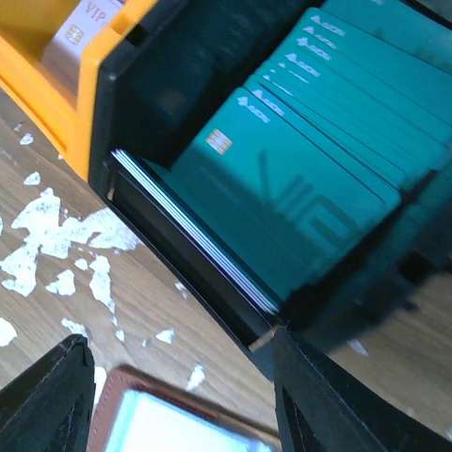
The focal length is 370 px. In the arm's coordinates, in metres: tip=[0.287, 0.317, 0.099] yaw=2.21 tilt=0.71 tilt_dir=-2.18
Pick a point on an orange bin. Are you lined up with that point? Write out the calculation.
Orange bin: at (5, 35)
Going straight down, the gripper lands at: (219, 337)
Error right in the picture ~ -0.112 m
Error up in the picture ~ 0.158 m
Picture right, in the arm's axes = (cos(yaw), sin(yaw)) = (cos(2.21), sin(2.21)) = (-0.597, 0.803)
Picture up, in the arm's axes = (-sin(yaw), cos(yaw)) = (-0.803, -0.597)
Move = error right * picture right + error up * picture up = -0.112 * (-0.597, 0.803) + 0.158 * (-0.803, -0.597) = (-0.060, -0.184) m
New position = tip + move = (0.287, 0.317) + (-0.060, -0.184) = (0.227, 0.133) m
Distance to move = sqrt((-0.060)**2 + (-0.184)**2) = 0.194 m
Lined up (within 0.02 m)? 0.194 >= 0.02, so no
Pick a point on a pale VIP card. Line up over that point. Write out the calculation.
Pale VIP card: at (92, 14)
Going straight down, the gripper lands at: (219, 337)
Error right in the picture ~ -0.071 m
Error up in the picture ~ 0.178 m
Picture right, in the arm's axes = (cos(yaw), sin(yaw)) = (cos(2.21), sin(2.21)) = (-0.597, 0.803)
Picture up, in the arm's axes = (-sin(yaw), cos(yaw)) = (-0.803, -0.597)
Move = error right * picture right + error up * picture up = -0.071 * (-0.597, 0.803) + 0.178 * (-0.803, -0.597) = (-0.101, -0.163) m
New position = tip + move = (0.287, 0.317) + (-0.101, -0.163) = (0.186, 0.154) m
Distance to move = sqrt((-0.101)**2 + (-0.163)**2) = 0.192 m
Lined up before the move (within 0.02 m)? 0.192 >= 0.02, so no
